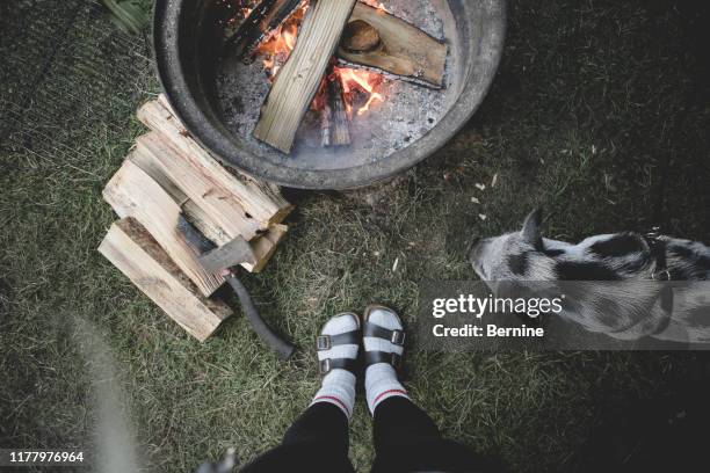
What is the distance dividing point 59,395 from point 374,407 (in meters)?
1.89

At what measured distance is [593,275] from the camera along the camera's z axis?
2.25 m

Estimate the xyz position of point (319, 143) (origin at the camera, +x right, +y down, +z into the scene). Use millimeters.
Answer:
(-173, -457, 2398)

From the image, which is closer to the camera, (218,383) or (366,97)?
(366,97)

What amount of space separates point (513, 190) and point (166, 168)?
190 centimetres

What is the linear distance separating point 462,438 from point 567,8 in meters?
2.54

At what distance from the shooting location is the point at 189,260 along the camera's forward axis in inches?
102

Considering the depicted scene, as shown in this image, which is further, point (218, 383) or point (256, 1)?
point (218, 383)

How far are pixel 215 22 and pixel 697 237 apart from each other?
2844 millimetres

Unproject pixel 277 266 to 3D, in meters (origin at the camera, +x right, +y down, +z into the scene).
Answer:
(-0.45, 0.17, 2.84)

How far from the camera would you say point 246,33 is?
7.64 ft

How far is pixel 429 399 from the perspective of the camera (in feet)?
9.27

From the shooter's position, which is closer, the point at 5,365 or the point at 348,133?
the point at 348,133

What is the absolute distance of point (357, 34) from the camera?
7.42 feet

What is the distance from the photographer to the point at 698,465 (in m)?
2.68

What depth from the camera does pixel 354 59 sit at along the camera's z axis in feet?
7.41

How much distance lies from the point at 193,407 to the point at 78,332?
0.82 meters

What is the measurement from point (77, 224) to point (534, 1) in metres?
2.96

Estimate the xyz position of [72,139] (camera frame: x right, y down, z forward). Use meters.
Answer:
(-1.68, -0.57, 2.91)

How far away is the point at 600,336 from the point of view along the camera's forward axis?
111 inches

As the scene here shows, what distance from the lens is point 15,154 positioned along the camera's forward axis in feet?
9.65
